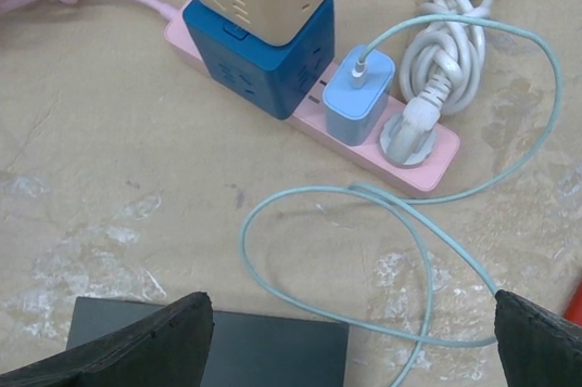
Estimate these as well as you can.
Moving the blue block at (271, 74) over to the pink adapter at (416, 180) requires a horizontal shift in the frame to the right.
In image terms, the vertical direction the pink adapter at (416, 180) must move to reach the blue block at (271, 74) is up.
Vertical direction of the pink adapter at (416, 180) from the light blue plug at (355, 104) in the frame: down
